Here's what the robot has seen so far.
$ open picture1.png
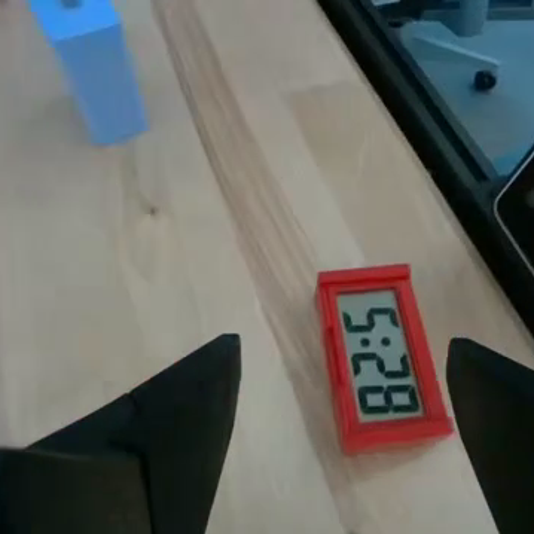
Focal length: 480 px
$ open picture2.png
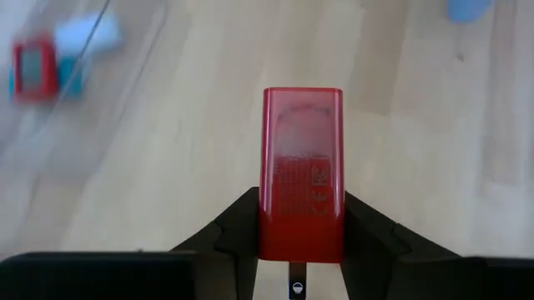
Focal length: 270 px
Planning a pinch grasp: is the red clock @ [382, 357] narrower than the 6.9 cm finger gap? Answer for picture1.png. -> Yes
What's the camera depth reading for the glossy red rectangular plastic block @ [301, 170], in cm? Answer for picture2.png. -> 8.5 cm
